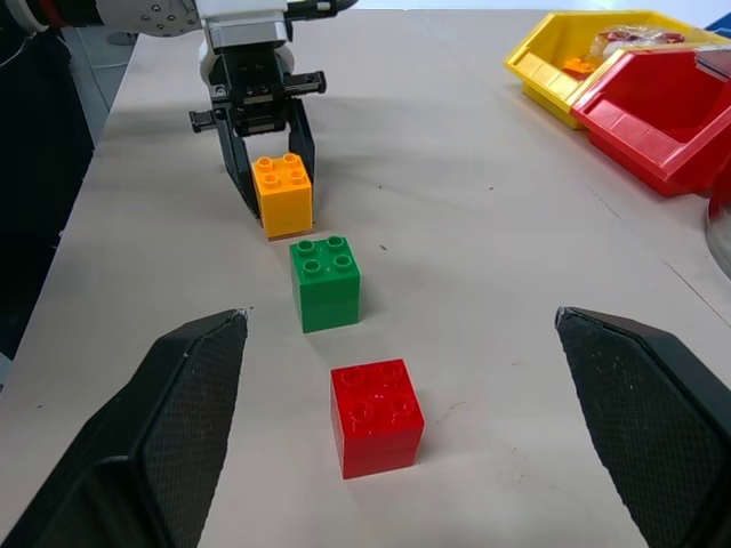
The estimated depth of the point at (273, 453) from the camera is 18.8 cm.
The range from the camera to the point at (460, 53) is 57.2 cm.
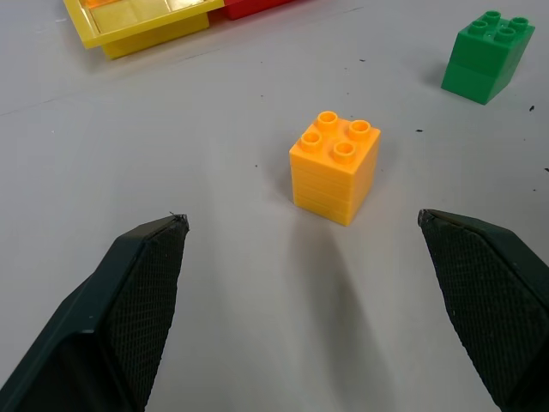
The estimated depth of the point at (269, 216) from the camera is 16.8 cm.
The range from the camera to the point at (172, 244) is 8.8 cm.
